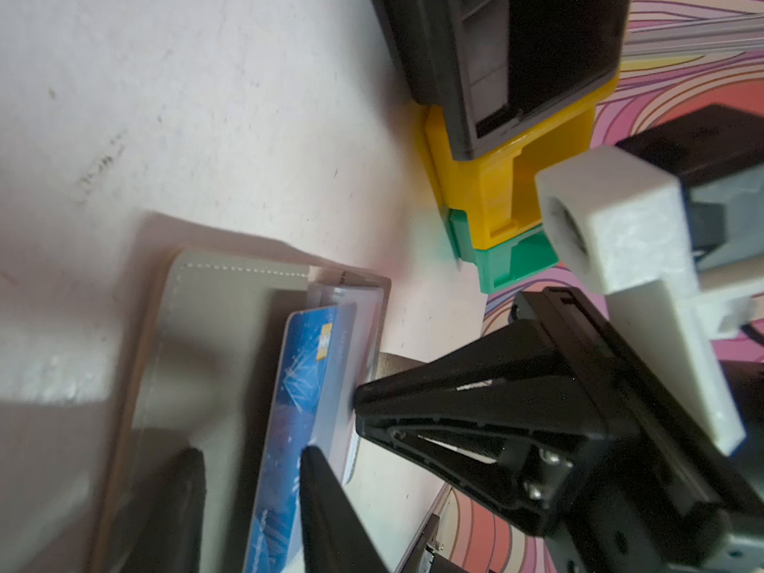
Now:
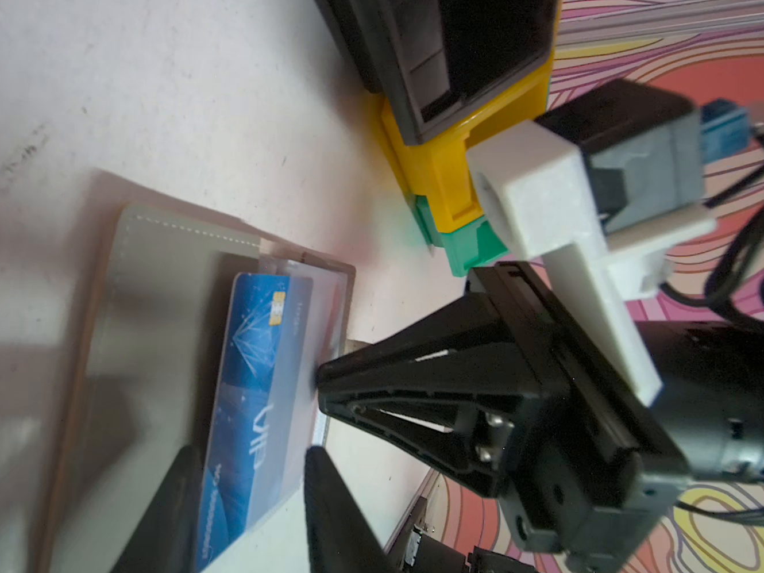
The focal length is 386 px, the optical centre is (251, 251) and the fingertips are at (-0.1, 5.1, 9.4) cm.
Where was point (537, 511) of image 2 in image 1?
[593, 558]
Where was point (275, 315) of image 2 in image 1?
[322, 348]
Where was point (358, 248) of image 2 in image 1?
[394, 262]
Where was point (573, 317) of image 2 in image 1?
[636, 353]
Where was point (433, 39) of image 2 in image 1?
[497, 53]
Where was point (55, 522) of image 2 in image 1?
[100, 568]
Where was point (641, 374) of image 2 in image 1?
[723, 422]
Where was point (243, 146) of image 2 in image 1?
[300, 158]
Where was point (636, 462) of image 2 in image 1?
[723, 522]
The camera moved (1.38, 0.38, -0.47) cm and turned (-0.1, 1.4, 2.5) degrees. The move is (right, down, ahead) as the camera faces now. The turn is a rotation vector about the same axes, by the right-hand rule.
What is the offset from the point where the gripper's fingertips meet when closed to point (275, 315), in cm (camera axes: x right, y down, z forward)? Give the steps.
Match in image 1: (322, 348)
Lens distortion: small
With the camera's turn undone = (322, 348) rotated by (0.1, -1.4, -2.5) degrees = (316, 344)
Shift in x = 316 - 275 = 41 px
Pixels from centre = 316 - 251 = 65 px
Depth = (focal length * move right - pixels from centre * move ahead) / shift = (386 * 1.38 - 65 * (-0.47)) / 41 = (532.68 - (-30.55)) / 41 = 563.23 / 41 = 13.7 cm
Right of the camera: about 0.8 cm
Down from the camera: about 2.1 cm
Offset = (right, down, depth) - fingertips = (0.8, 2.1, 13.7) - (-0.1, 5.1, 9.4) = (0.9, -3.0, 4.3) cm
Between the fingers? no
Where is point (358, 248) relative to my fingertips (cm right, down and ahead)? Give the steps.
Match in image 1: (394, 262)
Lens distortion: small
With the camera's turn undone = (394, 262) rotated by (0.1, -1.4, -2.5) degrees = (384, 255)
Shift in x = 384 - 358 = 26 px
Pixels from centre = 384 - 251 = 133 px
Depth = (focal length * move right - pixels from centre * move ahead) / shift = (386 * 1.38 - 133 * (-0.47)) / 26 = (532.68 - (-62.51)) / 26 = 595.19 / 26 = 22.9 cm
Right of the camera = (x - centre x) * depth / focal length = (358 - 251) * 22.9 / 386 = 6.3 cm
Down from the camera = (y - centre y) * depth / focal length = (248 - 251) * 22.9 / 386 = -0.2 cm
Offset = (right, down, depth) - fingertips = (6.3, -0.2, 22.9) - (-0.1, 5.1, 9.4) = (6.4, -5.3, 13.5) cm
Between the fingers? no
